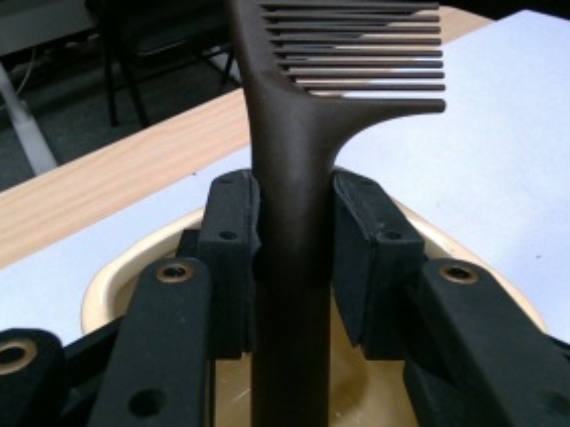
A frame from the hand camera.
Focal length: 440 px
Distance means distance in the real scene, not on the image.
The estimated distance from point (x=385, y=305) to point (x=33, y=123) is 158.5 centimetres.
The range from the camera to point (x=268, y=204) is 10.1 centimetres.
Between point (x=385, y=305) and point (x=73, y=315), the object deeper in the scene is point (x=73, y=315).
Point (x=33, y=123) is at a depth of 138.6 centimetres.
